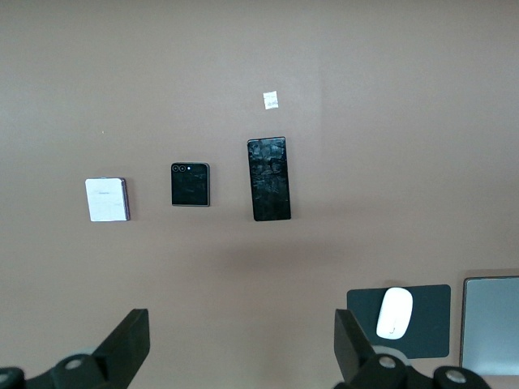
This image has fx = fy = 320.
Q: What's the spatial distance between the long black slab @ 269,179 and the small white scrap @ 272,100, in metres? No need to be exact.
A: 0.14
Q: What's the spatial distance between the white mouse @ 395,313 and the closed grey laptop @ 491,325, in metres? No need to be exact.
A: 0.20
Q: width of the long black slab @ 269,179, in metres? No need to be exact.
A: 0.07
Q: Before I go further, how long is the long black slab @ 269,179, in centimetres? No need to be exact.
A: 16
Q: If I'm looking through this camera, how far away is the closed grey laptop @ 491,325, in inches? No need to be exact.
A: 25
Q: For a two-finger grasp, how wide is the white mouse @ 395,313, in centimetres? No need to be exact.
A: 6
